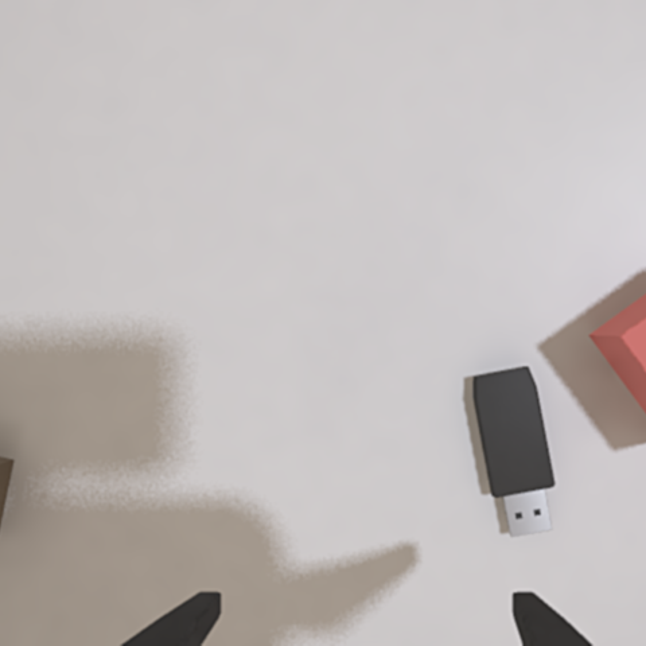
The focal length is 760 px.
- Using the camera on my hand, how far up or down is the surface at <179, 19> from where I point?
- 15 centimeters up.
- Does the direction the gripper faces take it within 2.8 centimeters of the surface at <611, 477>? Write 1 for yes and 0 for no.
- 0
- Still short of the surface at <179, 19> after the jaws advance 16 centimeters straight ahead? Write 1 for yes and 0 for no.
- 0
- In the image, to point at the plug, up or down for the end effector?
- Up.
- Along the direction of approach, how far does the surface at <469, 117> lie ahead of the tips?
- Approx. 6 centimeters.
- wrist view, how much up or down to line the jaws with the surface at <469, 117>?
- 12 centimeters up.
